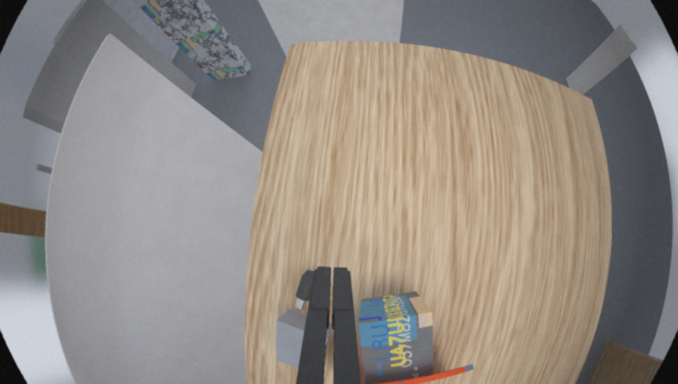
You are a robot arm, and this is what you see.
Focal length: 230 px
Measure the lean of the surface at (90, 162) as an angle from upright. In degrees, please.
0 deg
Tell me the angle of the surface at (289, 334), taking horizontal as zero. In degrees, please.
25 deg
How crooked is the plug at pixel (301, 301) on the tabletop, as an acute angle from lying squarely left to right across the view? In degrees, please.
71 deg
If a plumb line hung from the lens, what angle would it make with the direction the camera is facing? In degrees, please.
12 deg
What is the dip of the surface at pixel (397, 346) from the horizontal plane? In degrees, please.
0 deg
